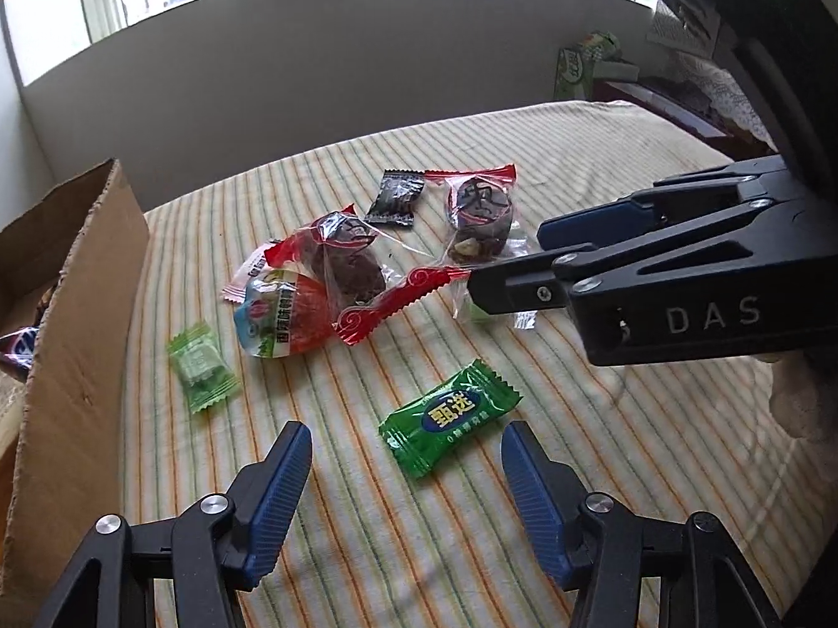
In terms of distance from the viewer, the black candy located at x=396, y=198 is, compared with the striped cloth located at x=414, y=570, farther.
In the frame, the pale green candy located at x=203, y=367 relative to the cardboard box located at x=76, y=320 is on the right.
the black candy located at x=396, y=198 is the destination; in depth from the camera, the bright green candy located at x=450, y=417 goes farther
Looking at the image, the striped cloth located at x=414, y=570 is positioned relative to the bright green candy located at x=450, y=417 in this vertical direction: down.
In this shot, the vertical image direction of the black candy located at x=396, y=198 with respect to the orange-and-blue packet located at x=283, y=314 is up.
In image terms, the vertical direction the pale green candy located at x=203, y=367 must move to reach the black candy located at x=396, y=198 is up.
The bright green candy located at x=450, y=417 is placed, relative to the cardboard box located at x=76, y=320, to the right in this shot.
